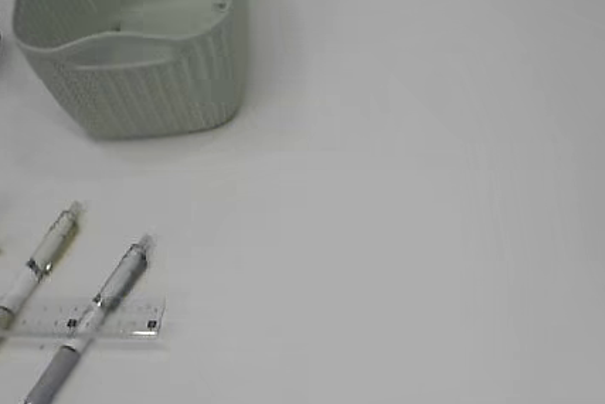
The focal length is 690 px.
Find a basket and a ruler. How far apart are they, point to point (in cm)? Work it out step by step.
Basket: pixel (136, 53), depth ≈ 46.8 cm
Ruler: pixel (46, 322), depth ≈ 43.3 cm
Offset in the image plane ≈ 18.4 cm
Depth offset = 46.8 - 43.3 = 3.5 cm
Distance = √(offset in the image plane² + depth offset²) = √(18.4² + 3.5²) = 18.7 cm
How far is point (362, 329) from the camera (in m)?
0.43
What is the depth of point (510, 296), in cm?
44.1
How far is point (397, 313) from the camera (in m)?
0.44
